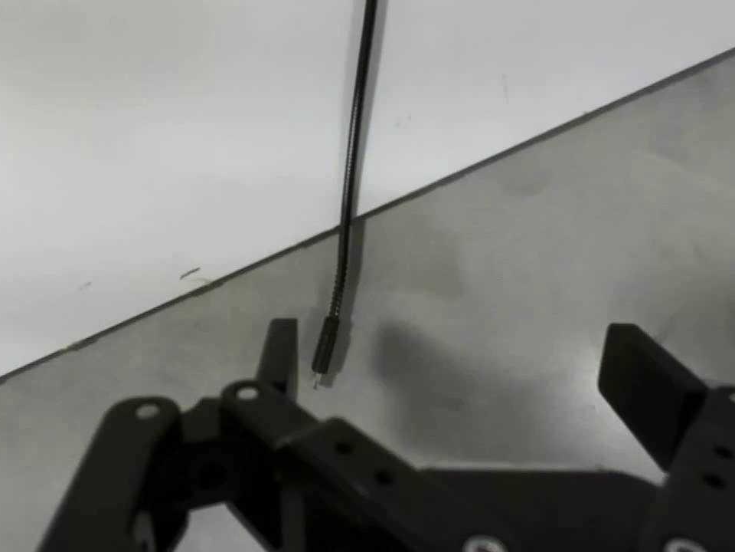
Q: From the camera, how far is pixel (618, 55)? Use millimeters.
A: 204 millimeters
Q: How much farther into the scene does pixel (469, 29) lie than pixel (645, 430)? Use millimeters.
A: 60 millimeters
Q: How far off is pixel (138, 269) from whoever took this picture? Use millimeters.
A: 197 millimeters
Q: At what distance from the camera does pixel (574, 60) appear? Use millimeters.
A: 203 millimeters
